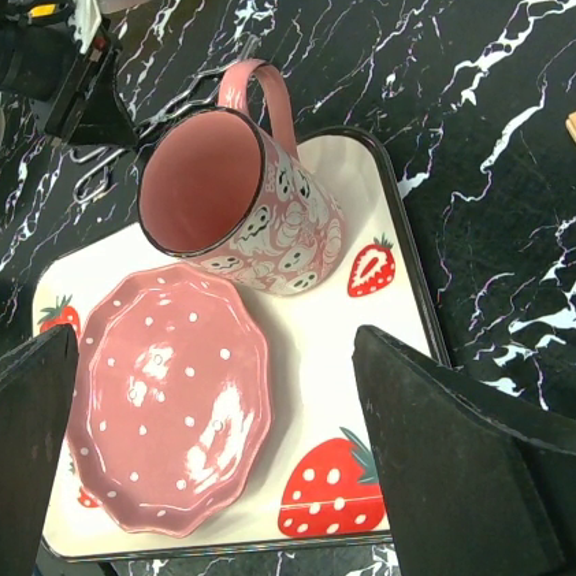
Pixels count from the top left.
To reach the metal scissors at [85, 192], does the strawberry-print tray at [311, 494] need to go left or right, judging by the image?
A. left
B. right
A.
Going by the picture alone, is the metal scissors at [85, 192] up or down from the strawberry-print tray at [311, 494]? Pick one.
A. up
B. down
A.
Would a robot that picked up the metal scissors at [85, 192] and carried it to the strawberry-print tray at [311, 494] need to move it farther from the camera or closer to the camera?
A. closer
B. farther
A.
